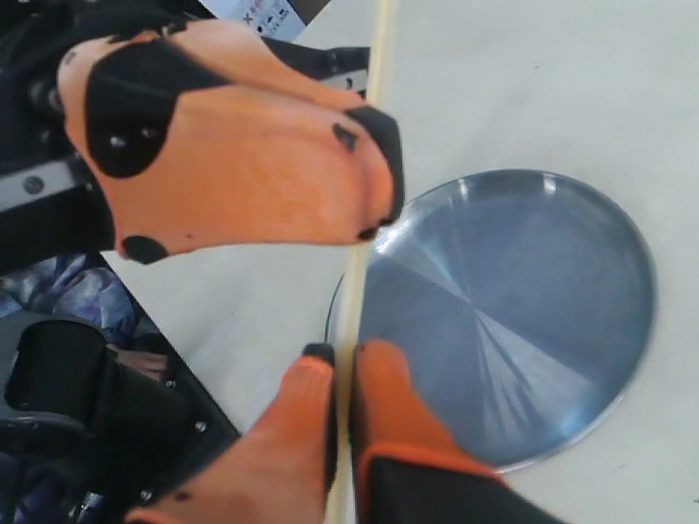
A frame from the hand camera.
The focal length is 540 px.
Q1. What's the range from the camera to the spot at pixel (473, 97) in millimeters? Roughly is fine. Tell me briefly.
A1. Close to 595 mm.

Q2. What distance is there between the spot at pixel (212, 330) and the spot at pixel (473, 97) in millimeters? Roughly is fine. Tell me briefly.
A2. roughly 387 mm

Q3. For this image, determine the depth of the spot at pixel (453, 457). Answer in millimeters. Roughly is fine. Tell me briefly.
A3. Roughly 74 mm from the viewpoint.

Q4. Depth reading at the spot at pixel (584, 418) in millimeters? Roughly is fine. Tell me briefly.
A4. 343 mm.

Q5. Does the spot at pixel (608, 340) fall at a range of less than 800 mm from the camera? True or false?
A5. true

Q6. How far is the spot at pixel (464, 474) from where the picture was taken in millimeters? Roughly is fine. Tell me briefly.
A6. 70 mm or so.

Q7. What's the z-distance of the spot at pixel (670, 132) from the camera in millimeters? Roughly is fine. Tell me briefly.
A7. Its depth is about 435 mm.

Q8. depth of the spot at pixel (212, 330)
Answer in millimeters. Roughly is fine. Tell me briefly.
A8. It's about 601 mm away.

